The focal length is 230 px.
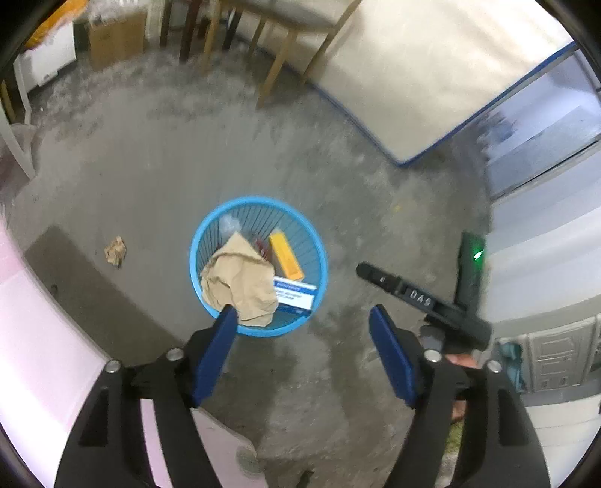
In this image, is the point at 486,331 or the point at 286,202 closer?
the point at 486,331

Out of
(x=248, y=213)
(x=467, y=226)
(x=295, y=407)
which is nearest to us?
(x=248, y=213)

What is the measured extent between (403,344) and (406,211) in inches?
39.26

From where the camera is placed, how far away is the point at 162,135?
0.58m

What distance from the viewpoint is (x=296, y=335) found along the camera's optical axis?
58.4 cm

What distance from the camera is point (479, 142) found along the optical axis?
273.4cm

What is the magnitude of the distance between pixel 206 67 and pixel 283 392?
1.29 m

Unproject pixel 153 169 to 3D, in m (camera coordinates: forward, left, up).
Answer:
(0.545, 0.430, 0.244)

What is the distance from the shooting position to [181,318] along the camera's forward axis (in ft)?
1.57

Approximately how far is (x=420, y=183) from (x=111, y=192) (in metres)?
1.35

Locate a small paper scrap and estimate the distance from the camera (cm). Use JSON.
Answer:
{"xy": [115, 250], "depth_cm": 43.1}

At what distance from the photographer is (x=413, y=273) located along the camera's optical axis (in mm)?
854

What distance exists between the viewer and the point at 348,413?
1.864 feet

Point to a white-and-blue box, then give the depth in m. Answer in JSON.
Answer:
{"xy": [295, 297], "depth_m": 0.375}

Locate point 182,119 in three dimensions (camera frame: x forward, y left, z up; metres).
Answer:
(0.627, 0.409, 0.462)

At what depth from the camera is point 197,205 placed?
0.58 meters

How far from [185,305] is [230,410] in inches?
11.10

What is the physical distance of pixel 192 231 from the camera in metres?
0.55

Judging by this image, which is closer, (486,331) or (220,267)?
(486,331)
